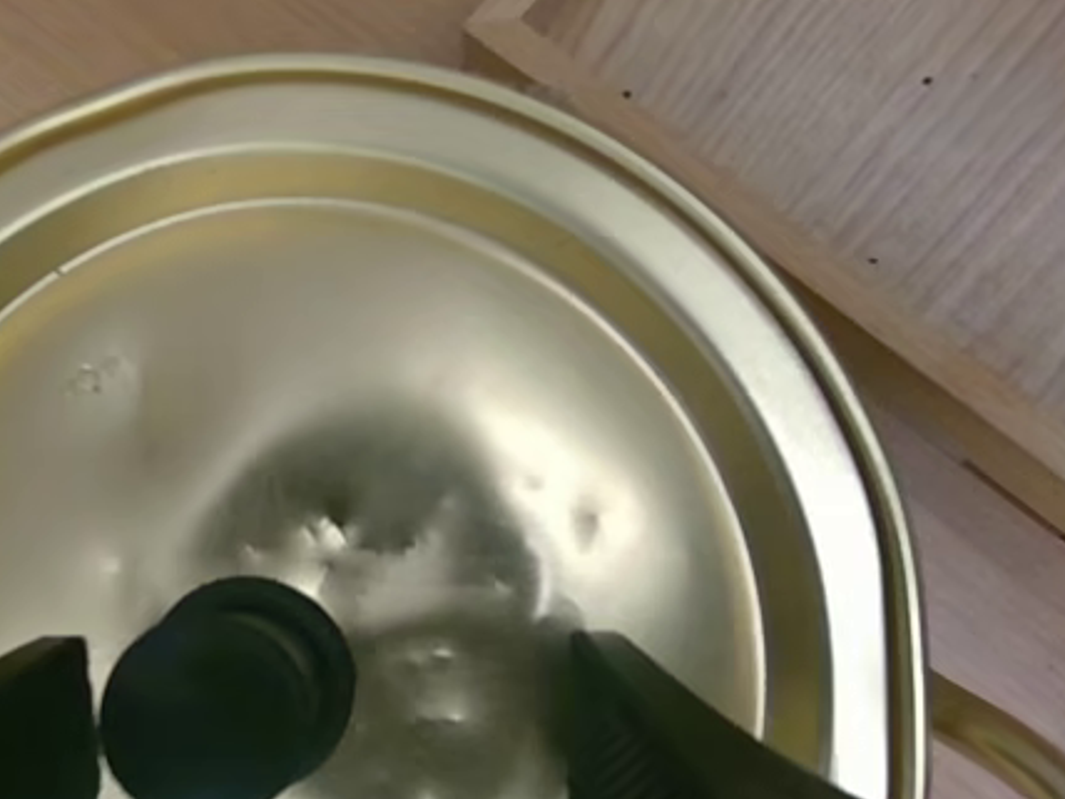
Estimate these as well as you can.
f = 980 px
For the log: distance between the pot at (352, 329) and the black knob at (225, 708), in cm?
5.5 centimetres

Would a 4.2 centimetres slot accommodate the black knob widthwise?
yep

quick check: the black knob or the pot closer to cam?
the black knob

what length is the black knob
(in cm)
3.2 centimetres

